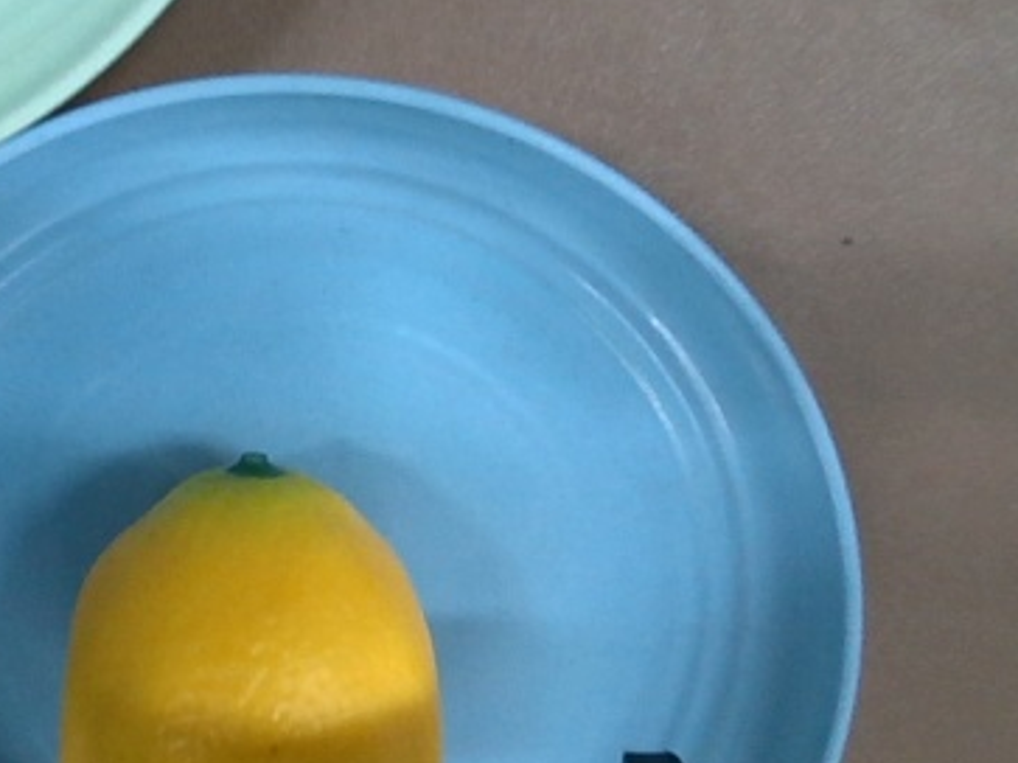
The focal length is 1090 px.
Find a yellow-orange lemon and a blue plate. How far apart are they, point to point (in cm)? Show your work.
Yellow-orange lemon: at (259, 744), depth: about 15.0 cm
Blue plate: at (593, 408), depth: about 19.2 cm
Offset in the image plane: about 7.1 cm
Depth offset = 19.2 - 15.0 = 4.2 cm
Straight-line distance = sqrt(offset in the image plane^2 + depth offset^2) = sqrt(7.1^2 + 4.2^2) = 8.2 cm
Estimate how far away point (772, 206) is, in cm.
19.6
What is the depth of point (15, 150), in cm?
16.4
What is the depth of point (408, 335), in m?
0.191
